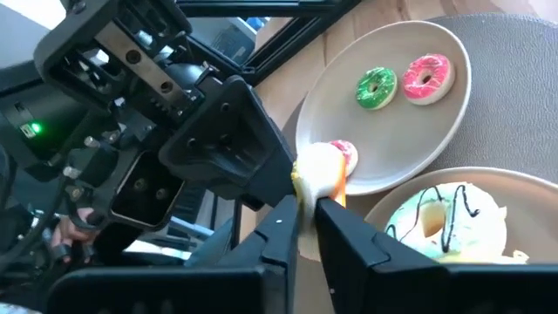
Operator: Which horizontal and vertical shift centers the end effector on the yellow mini donut at column 318, row 167? A rough figure will do.
Robot: 0 centimeters right, then 1 centimeter up
Operator: what's the forward distance to the yellow mini donut at column 318, row 167 from the fingertips along the gripper's pointing direction
A rough figure will do.
Robot: 1 centimeter
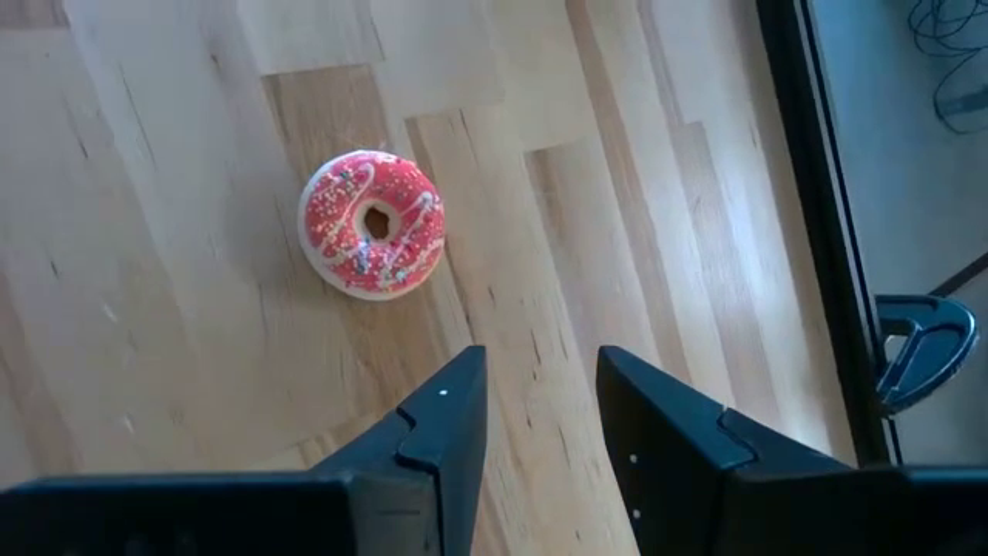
Operator: Which horizontal and vertical shift centers the end effector on the red mini donut at column 372, row 224?
(A) 5 centimeters right, then 2 centimeters up (B) 5 centimeters left, then 2 centimeters up
Robot: B
Operator: what's the forward distance to the red mini donut at column 372, row 224 from the fingertips along the gripper's pointing direction
(A) 4 centimeters (B) 11 centimeters (C) 7 centimeters (D) 2 centimeters
Robot: C
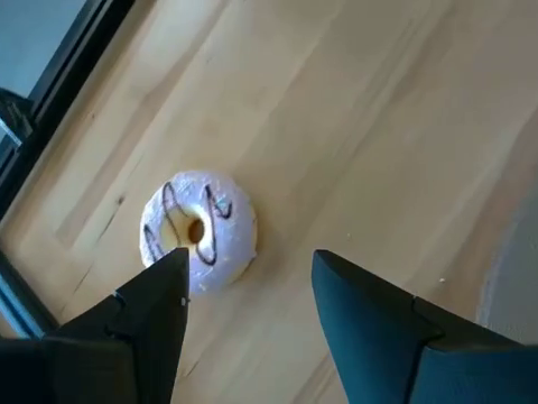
Operator: what's the forward distance to the pink chocolate-drizzled donut at column 197, row 229 from the fingertips along the gripper's pointing direction
(A) 19 centimeters (B) 14 centimeters
Robot: B
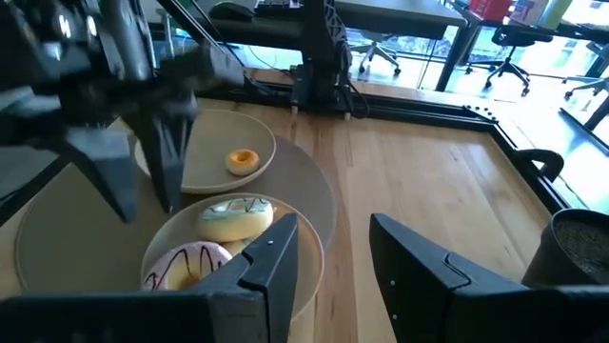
Operator: what's the forward distance to the larger plate at column 206, row 167 from the fingertips along the gripper's pointing direction
(A) 58 centimeters (B) 34 centimeters
Robot: B
